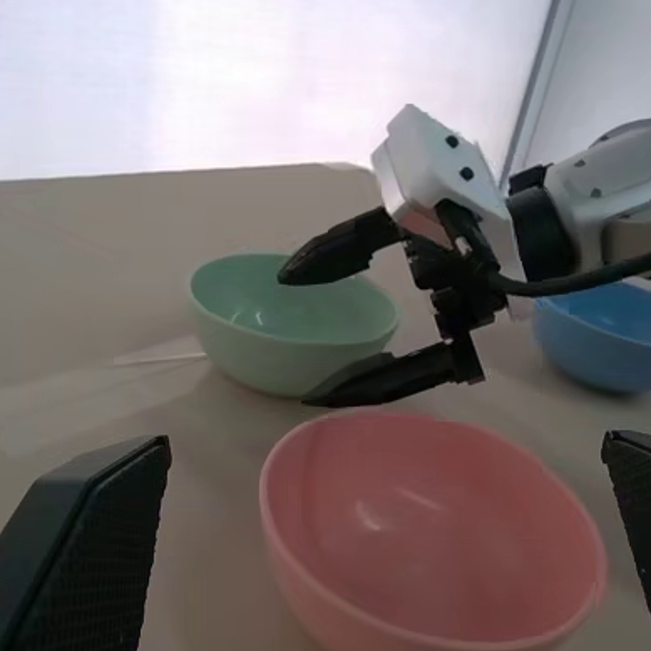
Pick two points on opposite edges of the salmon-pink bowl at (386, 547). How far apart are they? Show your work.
Physical span ~ 12.2 cm
Endpoints: (265, 533), (606, 574)
Span in the image = sqrt((606 - 265)**2 + (574 - 533)**2) = 343 px
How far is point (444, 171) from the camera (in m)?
0.263
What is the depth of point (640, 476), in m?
0.092
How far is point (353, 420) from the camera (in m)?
0.312
